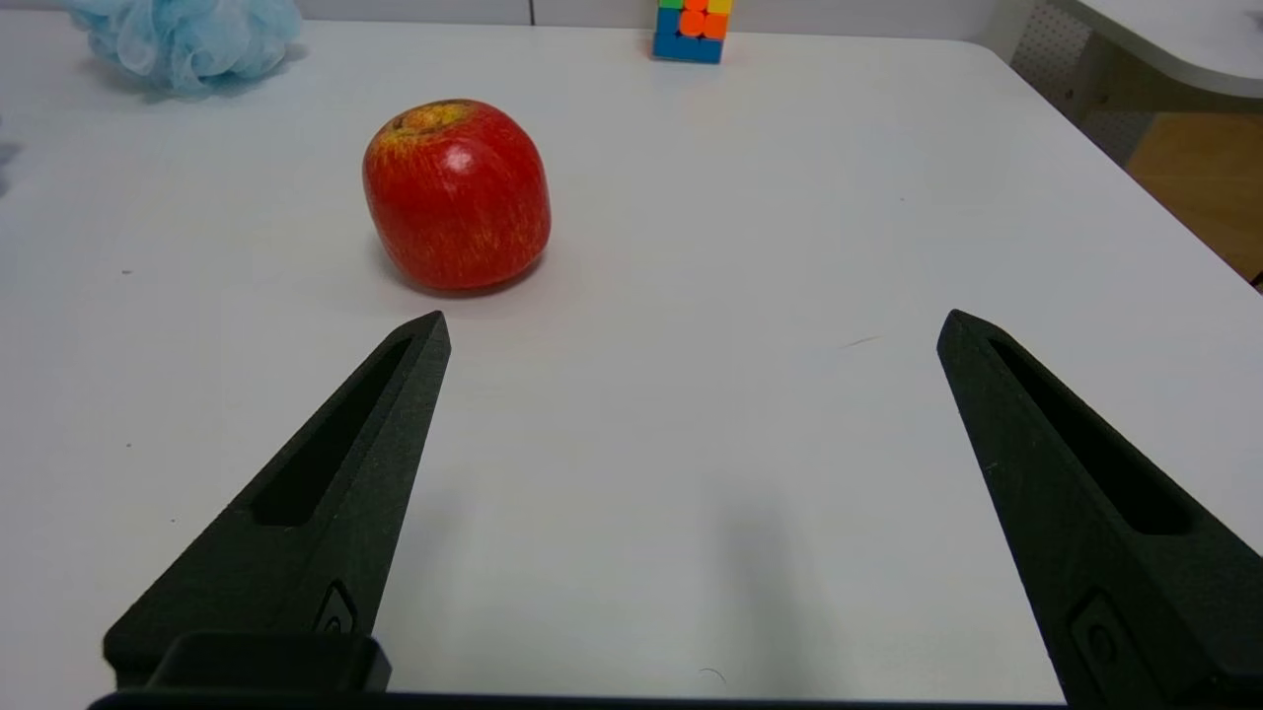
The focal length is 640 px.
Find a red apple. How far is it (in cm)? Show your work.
Position in the image: (457, 196)
Edges: (437, 102), (478, 292)
Apparent size = √((478 − 437)² + (292 − 102)²) = 194 px
Physical size ≈ 8.1 cm
Depth = focal length × physical size / apparent size = 640 × 8.1 / 194 = 26.7 cm
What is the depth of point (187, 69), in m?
0.417
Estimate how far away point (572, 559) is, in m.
0.197
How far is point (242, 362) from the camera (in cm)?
25.5
